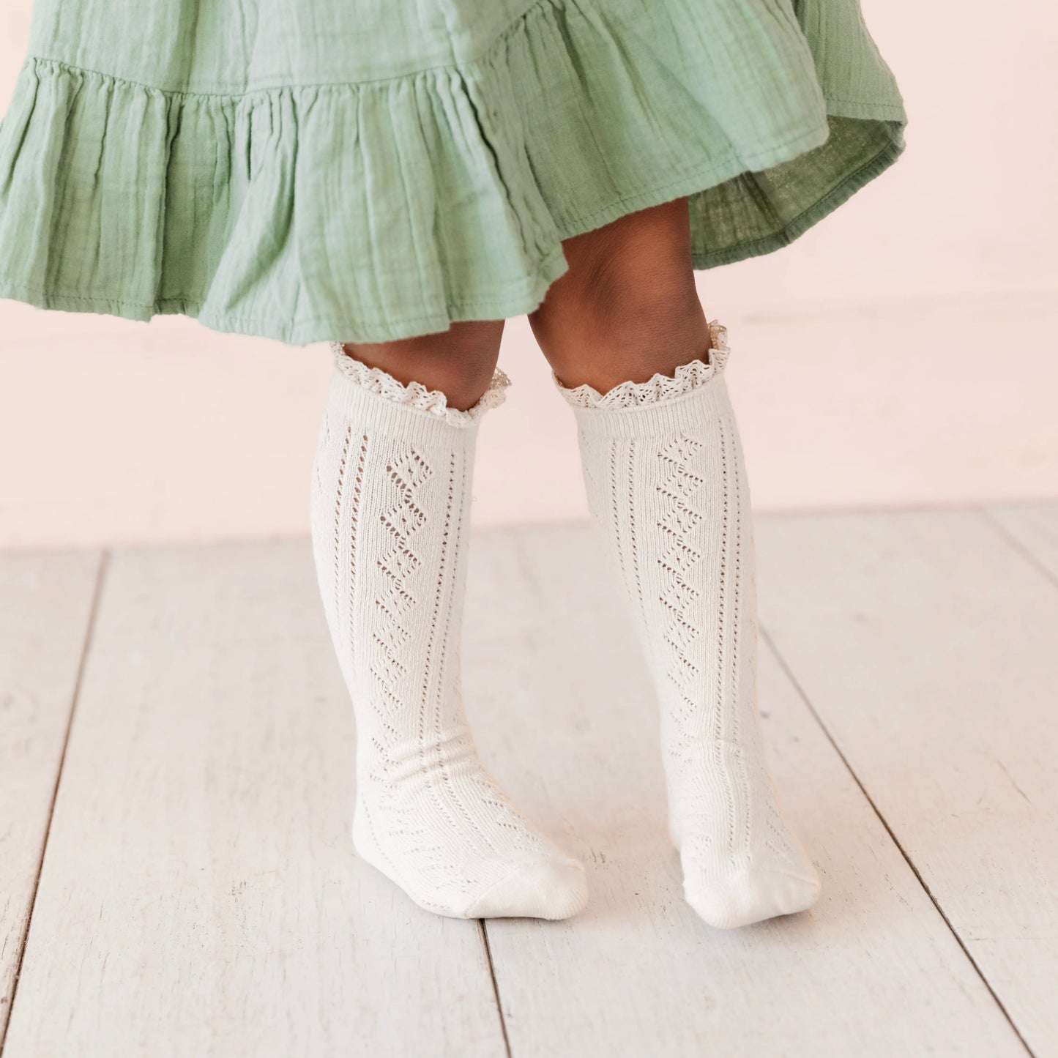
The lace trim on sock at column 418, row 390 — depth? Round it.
It's 0.88m away.
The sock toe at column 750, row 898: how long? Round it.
0.06m.
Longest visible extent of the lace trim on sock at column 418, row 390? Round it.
About 0.08m, I think.
